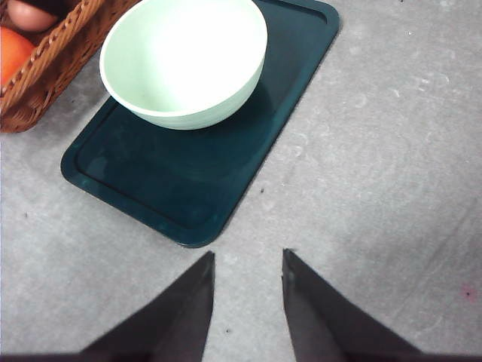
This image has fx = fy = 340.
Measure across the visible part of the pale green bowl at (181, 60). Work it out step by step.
True size ≈ 13.0 cm
Opposite edges: (100, 64), (262, 64)
Apparent size = 262 − 100 = 162 px
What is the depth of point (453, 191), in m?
0.256
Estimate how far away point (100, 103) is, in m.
0.336
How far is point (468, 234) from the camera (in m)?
0.243
